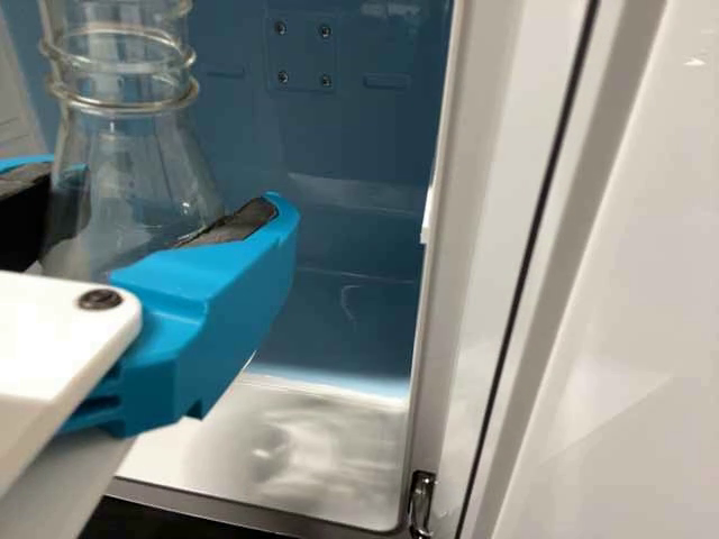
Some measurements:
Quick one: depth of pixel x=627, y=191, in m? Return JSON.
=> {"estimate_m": 0.083}
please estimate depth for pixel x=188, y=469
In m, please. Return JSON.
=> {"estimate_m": 0.262}
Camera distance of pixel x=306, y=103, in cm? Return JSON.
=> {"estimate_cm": 34.2}
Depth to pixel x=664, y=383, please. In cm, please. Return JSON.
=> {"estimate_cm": 7.8}
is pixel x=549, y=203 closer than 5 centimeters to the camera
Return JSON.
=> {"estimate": false}
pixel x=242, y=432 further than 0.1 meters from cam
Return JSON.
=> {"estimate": true}
